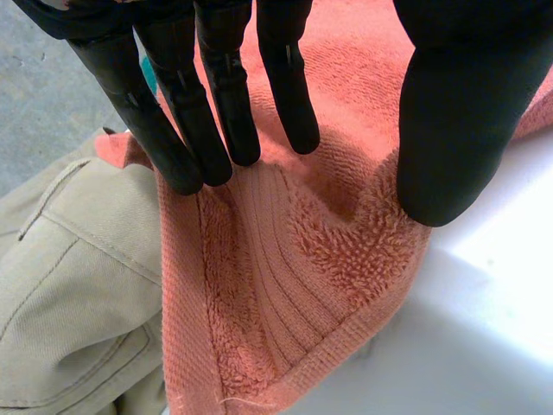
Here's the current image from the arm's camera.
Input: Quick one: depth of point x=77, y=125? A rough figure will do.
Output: Approximately 21 inches.
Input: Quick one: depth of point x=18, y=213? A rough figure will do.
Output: Approximately 13 inches.
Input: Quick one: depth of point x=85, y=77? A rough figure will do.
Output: Approximately 21 inches.
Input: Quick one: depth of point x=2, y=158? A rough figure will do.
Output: Approximately 20 inches.
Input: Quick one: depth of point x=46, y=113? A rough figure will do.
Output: Approximately 20 inches.
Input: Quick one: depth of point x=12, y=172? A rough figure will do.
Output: Approximately 20 inches.
